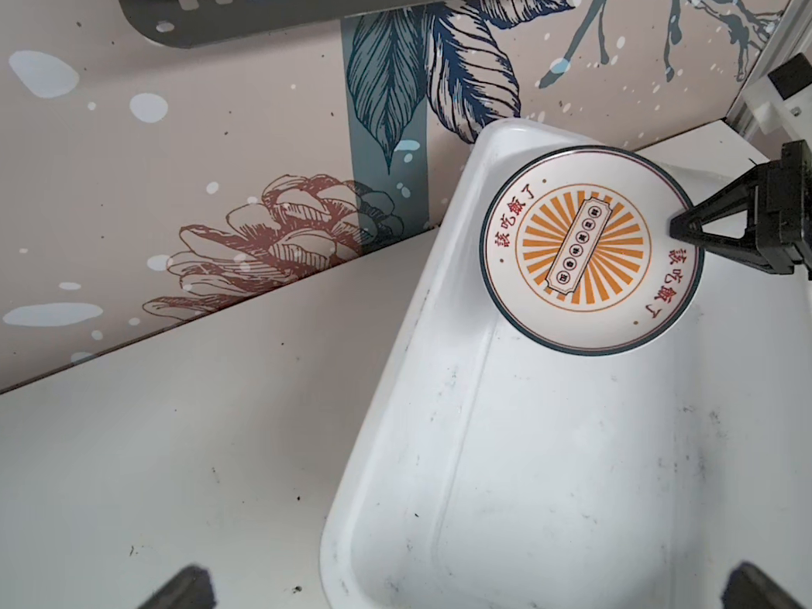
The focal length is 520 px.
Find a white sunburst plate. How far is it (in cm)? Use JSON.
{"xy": [590, 276], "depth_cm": 43.4}
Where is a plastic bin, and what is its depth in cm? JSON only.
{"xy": [559, 496], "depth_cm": 45.0}
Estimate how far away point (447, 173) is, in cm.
59.9
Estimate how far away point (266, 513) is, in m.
0.42
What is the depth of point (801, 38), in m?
0.74
